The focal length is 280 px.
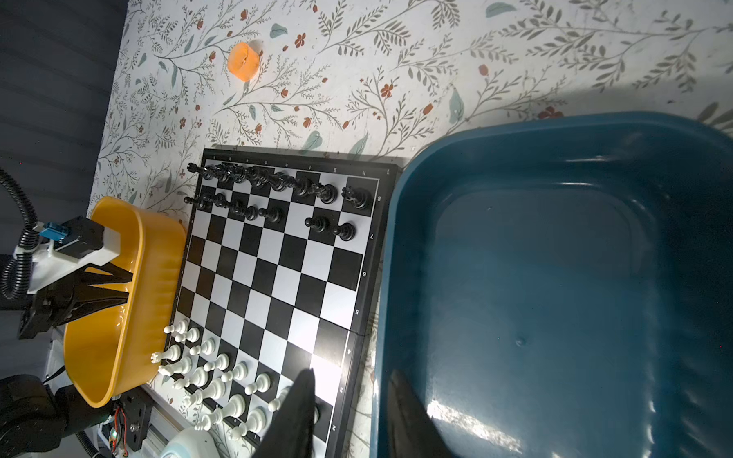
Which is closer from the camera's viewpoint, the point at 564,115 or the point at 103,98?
the point at 564,115

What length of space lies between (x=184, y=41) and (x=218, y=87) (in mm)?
144

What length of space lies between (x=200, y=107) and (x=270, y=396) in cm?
38.4

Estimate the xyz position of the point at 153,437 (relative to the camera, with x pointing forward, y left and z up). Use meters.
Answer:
(0.374, 0.304, -0.278)

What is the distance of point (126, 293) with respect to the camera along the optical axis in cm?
36.6

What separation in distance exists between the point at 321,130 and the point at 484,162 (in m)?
0.177

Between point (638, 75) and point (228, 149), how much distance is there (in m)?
0.405

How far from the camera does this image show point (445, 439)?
213 mm

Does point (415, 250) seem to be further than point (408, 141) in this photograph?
No

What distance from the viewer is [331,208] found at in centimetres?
26.4

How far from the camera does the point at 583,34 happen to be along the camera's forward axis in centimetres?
20.6

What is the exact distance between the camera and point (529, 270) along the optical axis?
0.201 m

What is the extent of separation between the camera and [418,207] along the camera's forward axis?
0.681 ft

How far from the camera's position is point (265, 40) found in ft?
1.154

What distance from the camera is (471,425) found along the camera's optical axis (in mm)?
207

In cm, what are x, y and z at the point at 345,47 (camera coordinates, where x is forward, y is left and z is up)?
(29.5, 2.4, 18.3)

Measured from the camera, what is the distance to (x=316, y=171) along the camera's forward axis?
0.903 feet

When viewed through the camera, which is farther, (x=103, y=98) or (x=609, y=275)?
(x=103, y=98)

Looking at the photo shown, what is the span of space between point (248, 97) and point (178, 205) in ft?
0.622

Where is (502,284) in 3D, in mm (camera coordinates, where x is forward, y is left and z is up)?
(207, -99, -38)

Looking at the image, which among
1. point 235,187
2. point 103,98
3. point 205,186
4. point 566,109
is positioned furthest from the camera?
point 103,98

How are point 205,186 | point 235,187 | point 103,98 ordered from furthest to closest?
point 103,98 → point 205,186 → point 235,187

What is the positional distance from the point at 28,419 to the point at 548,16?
664mm
